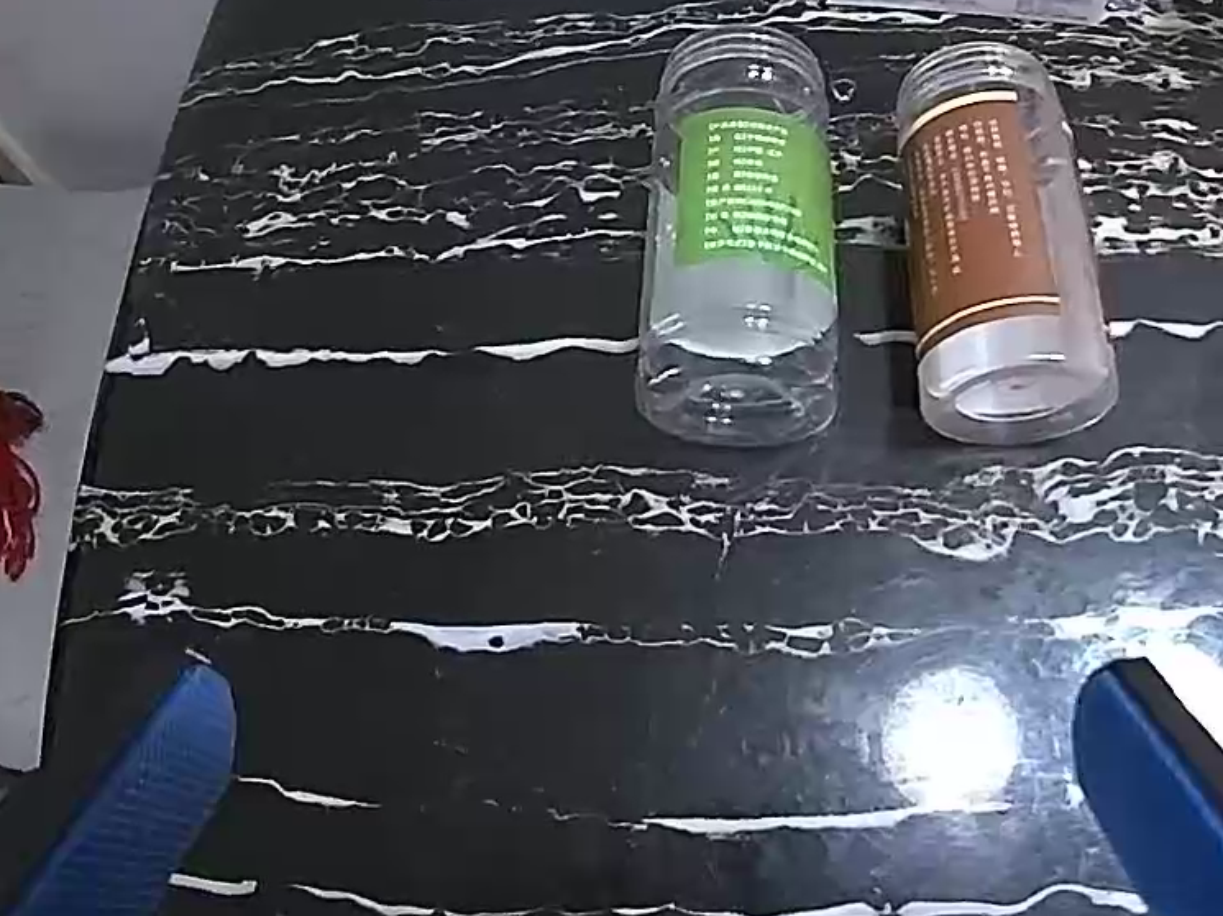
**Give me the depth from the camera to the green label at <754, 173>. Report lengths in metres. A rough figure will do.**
Close to 0.30 metres.

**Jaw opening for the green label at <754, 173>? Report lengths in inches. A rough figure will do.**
Somewhere near 2 inches.

